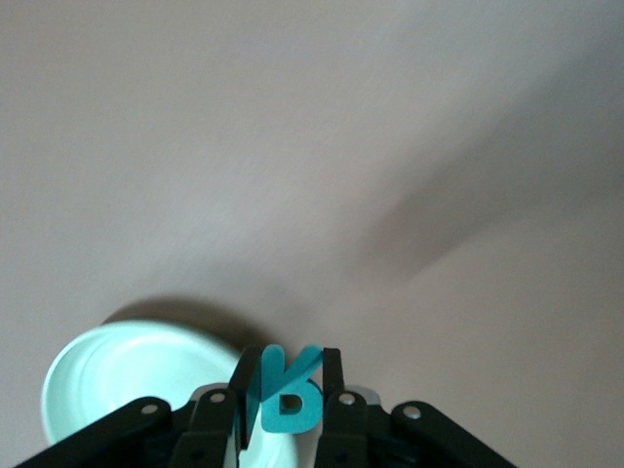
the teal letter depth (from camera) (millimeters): 146
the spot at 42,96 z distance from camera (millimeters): 244
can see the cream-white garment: N
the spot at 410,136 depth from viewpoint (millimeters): 216
